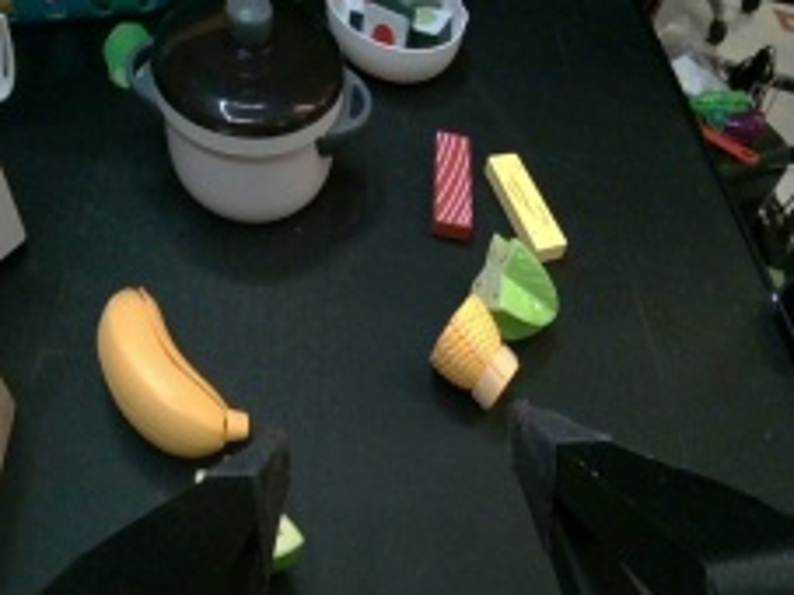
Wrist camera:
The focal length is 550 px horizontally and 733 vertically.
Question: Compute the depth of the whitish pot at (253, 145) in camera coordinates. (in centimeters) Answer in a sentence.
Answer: In camera coordinates, the whitish pot at (253, 145) has a depth of 30.2cm.

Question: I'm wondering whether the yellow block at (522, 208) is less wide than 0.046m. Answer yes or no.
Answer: Yes.

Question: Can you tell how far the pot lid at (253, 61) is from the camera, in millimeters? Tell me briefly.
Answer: The pot lid at (253, 61) sits 308mm from the camera.

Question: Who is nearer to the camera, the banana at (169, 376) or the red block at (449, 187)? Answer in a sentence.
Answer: In the depth comparison of the banana at (169, 376) and the red block at (449, 187), the closer one is the banana.

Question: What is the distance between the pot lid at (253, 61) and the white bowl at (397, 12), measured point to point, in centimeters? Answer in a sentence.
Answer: Going straight from the pot lid at (253, 61) to the white bowl at (397, 12) covers 16.4cm.

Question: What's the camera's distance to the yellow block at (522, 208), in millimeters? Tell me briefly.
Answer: The depth of the yellow block at (522, 208) is 374mm.

